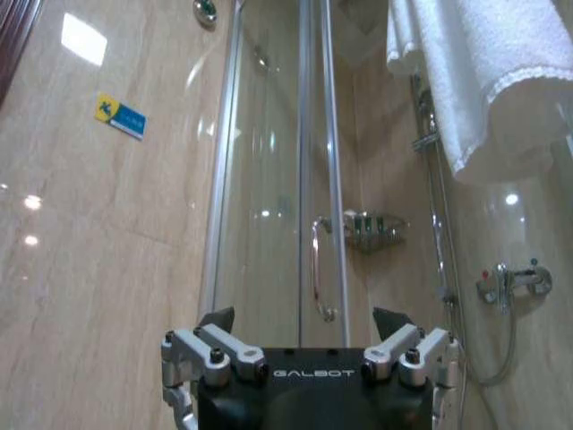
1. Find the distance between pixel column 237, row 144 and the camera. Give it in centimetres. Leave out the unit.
100.5
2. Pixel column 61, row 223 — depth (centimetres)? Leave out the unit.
65.1
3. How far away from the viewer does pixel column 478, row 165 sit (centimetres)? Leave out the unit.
45.4
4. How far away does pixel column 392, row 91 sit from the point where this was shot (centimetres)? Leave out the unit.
153.9
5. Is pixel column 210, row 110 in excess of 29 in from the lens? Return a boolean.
true
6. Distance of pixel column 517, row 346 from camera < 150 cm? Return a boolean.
true
